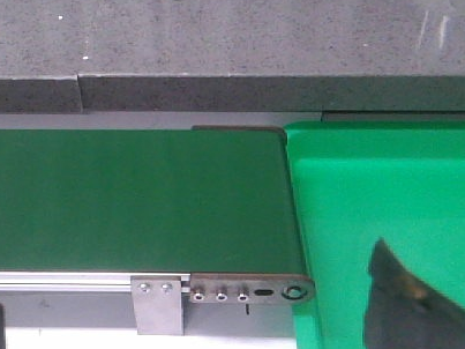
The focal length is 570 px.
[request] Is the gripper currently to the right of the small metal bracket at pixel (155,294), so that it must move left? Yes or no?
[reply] Yes
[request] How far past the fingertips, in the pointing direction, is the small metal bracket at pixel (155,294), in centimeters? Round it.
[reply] 23 cm
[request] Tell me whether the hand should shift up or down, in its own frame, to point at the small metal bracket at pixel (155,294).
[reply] Down
